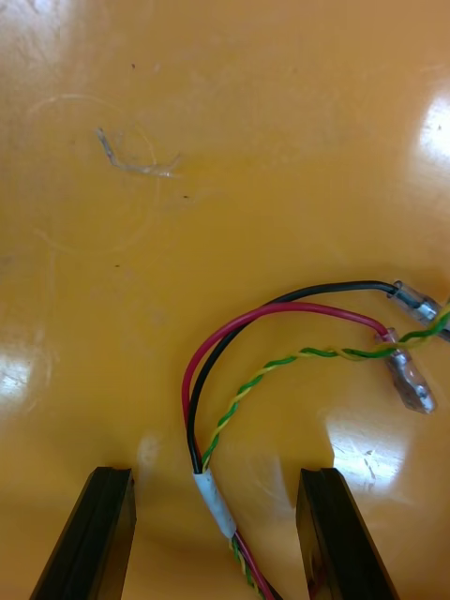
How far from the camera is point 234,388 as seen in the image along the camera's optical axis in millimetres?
94

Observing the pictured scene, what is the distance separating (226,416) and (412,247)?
60 millimetres

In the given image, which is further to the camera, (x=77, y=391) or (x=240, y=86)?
(x=77, y=391)

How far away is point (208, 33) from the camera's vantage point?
2.70 inches

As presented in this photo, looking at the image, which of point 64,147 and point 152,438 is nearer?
point 64,147

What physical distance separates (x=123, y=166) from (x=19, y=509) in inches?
4.05

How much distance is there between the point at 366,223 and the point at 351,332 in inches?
1.02

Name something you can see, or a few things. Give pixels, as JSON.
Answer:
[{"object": "cable", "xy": [213, 496]}]

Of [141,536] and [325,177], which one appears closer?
[325,177]

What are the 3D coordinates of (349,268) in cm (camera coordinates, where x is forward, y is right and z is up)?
(8.4, 3.0, 0.7)

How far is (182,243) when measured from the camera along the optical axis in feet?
0.268

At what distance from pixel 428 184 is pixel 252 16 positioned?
0.159ft

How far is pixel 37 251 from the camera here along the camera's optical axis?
0.270 feet

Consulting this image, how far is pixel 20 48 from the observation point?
0.228ft

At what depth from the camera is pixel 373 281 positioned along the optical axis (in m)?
0.082

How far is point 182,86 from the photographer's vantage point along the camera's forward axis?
72mm

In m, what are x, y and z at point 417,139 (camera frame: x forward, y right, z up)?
(0.075, 0.041, 0.033)

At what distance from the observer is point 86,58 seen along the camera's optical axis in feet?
0.230
